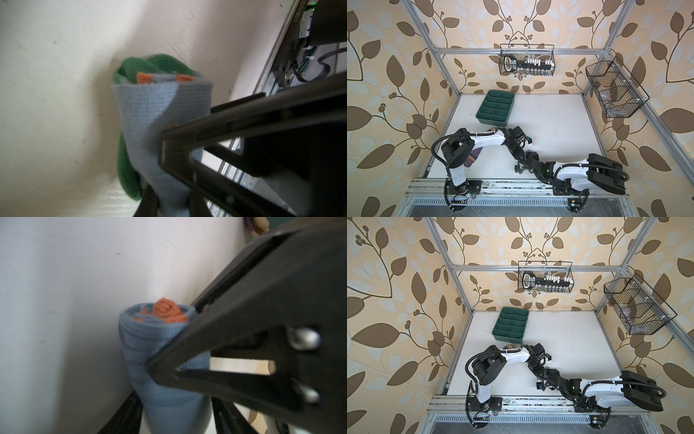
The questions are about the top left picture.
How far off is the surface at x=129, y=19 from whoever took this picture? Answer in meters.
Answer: ~0.074 m
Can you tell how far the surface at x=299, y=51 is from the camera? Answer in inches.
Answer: ~7.6 in
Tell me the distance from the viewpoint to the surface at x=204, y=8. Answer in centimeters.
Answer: ~10.1 cm
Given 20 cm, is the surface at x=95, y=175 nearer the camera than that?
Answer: yep
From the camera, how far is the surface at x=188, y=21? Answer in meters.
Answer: ~0.096 m
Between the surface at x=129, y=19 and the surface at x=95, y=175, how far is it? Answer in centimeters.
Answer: ~9.9 cm
